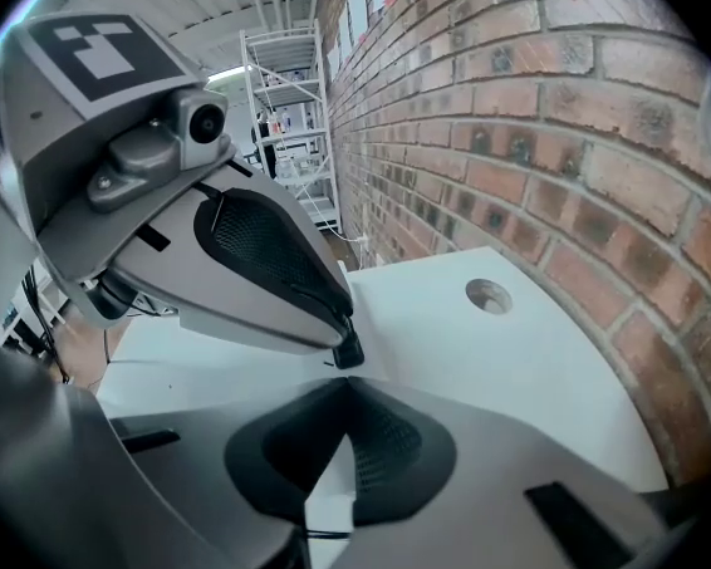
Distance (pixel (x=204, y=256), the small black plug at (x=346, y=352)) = 98 millimetres
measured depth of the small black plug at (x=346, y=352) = 121 millimetres
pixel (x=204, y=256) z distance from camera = 69 millimetres
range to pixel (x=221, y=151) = 89 millimetres
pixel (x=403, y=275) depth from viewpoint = 233 millimetres
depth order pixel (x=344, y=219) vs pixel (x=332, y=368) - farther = Pixel (x=344, y=219)
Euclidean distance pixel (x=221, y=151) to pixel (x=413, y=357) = 207 millimetres
